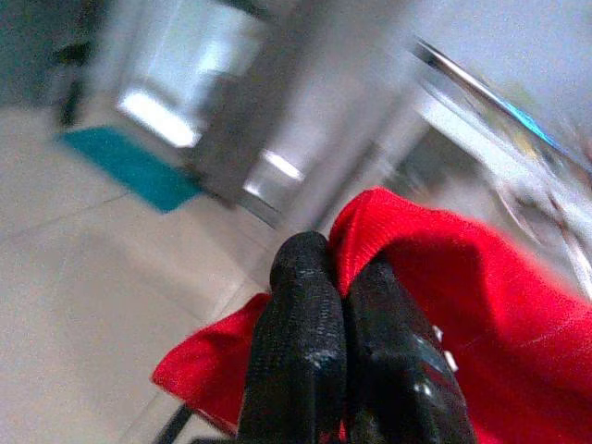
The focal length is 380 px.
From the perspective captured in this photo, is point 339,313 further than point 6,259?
No

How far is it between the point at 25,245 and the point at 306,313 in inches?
38.78

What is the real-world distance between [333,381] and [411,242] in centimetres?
3.8

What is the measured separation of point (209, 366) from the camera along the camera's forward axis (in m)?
0.09

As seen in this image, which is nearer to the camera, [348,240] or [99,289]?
[348,240]

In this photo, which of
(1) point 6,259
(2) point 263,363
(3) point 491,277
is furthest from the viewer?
(1) point 6,259

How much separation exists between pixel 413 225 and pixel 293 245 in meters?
0.03

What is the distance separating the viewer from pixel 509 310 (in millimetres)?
93

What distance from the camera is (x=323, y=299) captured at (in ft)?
0.21

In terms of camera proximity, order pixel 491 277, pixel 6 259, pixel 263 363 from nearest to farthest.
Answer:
pixel 263 363, pixel 491 277, pixel 6 259

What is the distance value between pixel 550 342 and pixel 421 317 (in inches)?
1.91

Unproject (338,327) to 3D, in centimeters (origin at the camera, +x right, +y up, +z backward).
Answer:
(0.6, -1.7, -6.1)

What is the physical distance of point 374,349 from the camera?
0.191 ft

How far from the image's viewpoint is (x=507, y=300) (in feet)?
0.30

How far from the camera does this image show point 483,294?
0.295 ft

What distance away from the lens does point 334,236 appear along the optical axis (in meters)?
0.08

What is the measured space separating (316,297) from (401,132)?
916mm

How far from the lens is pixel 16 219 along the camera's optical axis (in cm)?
85.5

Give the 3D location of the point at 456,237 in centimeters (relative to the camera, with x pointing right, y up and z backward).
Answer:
(3.5, -0.3, -8.3)

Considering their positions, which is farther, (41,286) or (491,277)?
(41,286)

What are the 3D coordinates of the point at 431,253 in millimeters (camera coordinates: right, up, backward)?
(30, -7, -86)

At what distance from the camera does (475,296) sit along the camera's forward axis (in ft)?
0.30
